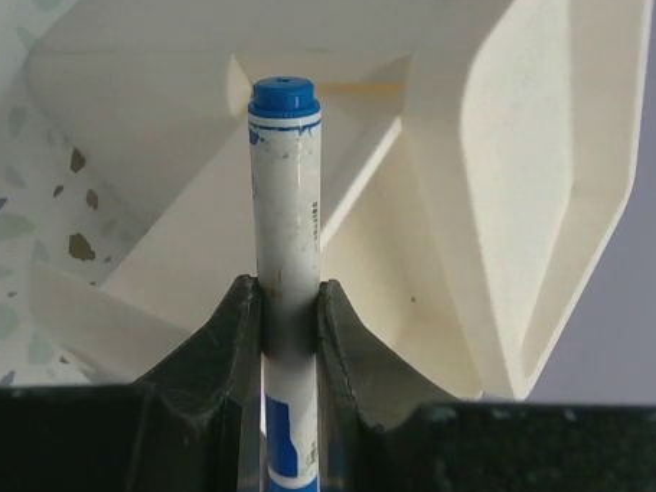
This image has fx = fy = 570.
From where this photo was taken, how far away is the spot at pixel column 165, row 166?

approximately 29 cm

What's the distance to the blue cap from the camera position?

approximately 11 cm

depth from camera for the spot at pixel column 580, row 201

approximately 43 cm

